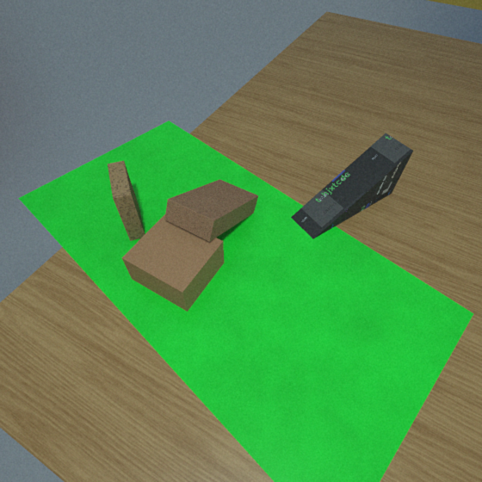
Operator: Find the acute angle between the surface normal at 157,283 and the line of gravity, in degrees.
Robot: 90
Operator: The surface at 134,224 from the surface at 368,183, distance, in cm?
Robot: 31.8
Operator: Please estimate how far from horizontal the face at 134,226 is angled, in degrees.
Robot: 90
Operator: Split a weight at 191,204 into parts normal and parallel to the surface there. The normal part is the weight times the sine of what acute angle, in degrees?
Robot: 65
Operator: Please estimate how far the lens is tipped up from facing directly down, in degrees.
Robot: 38
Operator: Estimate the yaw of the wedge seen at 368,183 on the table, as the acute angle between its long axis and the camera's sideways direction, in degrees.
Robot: 34
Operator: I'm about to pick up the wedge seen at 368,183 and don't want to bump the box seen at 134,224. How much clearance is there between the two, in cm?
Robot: 20.5
